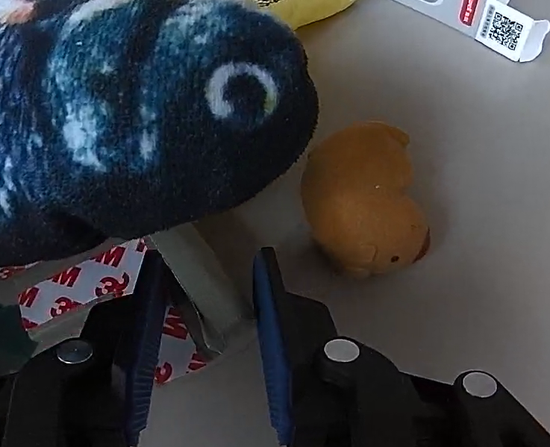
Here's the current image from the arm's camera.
Comparing how far point (481, 359) and point (466, 192) are from the camera, the farther is point (466, 192).
Between point (435, 27) and point (34, 360), the one lying at greater depth is point (435, 27).
Between point (52, 403) and point (548, 129), the object deeper in the scene is point (548, 129).
The real-world distance between point (435, 27) and point (73, 119) is approximately 19 centimeters.
The distance from the camera to point (73, 119) is 7 centimeters.
From point (481, 359) to point (34, 360) it is 12 centimeters.
